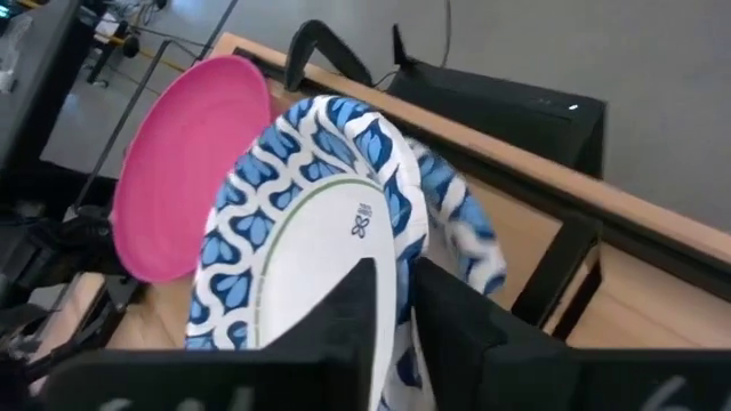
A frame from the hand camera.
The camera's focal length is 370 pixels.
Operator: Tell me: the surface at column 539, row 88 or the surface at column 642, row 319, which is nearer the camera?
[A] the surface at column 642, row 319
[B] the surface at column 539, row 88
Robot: [A] the surface at column 642, row 319
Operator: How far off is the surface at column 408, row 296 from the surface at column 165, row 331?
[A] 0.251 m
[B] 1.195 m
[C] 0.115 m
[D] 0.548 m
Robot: [D] 0.548 m
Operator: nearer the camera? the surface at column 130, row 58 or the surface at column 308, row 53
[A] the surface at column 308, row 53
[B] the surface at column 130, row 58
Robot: [A] the surface at column 308, row 53
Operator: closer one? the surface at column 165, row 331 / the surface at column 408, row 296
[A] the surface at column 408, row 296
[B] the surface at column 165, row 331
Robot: [A] the surface at column 408, row 296
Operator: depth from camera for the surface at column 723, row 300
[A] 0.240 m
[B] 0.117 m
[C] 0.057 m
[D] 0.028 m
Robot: [A] 0.240 m
